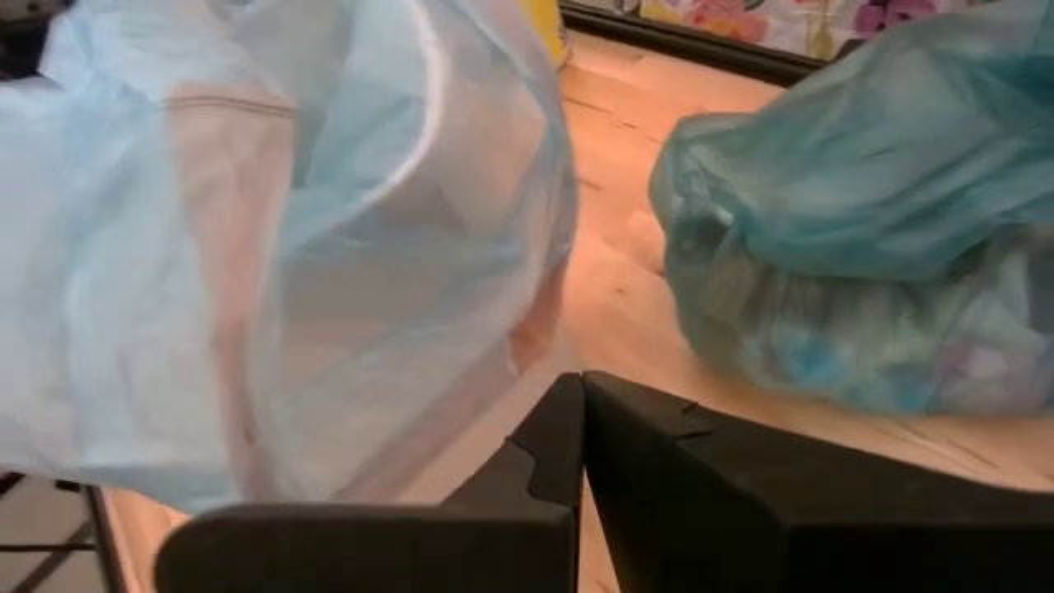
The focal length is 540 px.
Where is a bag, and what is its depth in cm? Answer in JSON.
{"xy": [853, 205], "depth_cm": 23.3}
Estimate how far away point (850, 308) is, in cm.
27.1
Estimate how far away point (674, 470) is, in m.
0.066
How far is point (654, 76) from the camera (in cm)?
56.4
